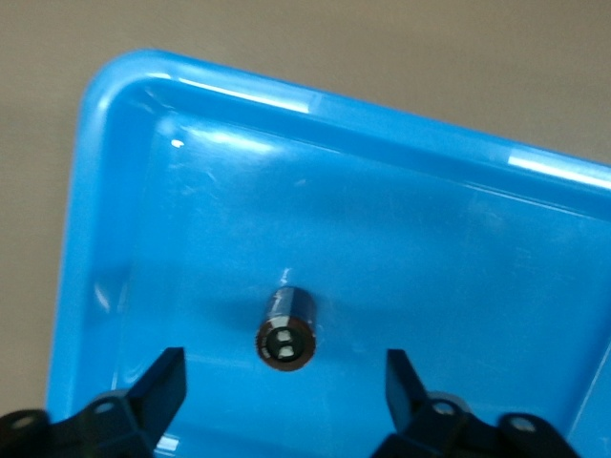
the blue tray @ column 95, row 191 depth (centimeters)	18.1
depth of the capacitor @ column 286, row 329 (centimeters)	17.8
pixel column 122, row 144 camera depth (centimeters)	18.6
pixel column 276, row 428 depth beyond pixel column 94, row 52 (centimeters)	4.0
